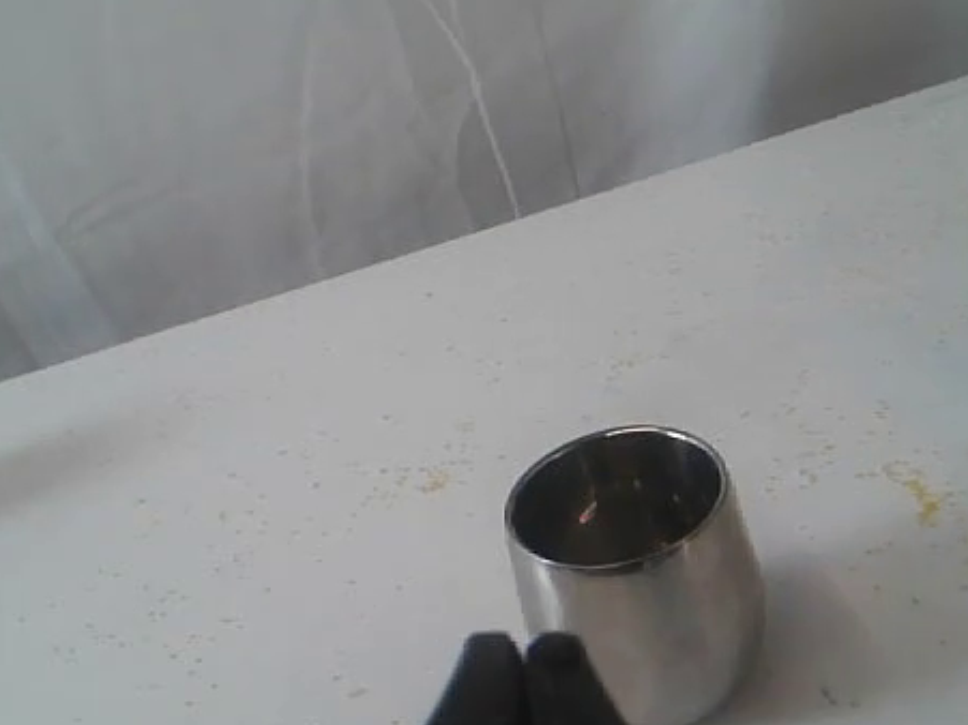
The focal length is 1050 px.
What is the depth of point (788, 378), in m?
0.47
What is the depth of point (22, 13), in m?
0.69
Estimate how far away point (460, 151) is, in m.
0.78
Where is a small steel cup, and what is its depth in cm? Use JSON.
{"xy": [638, 569], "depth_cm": 28.6}
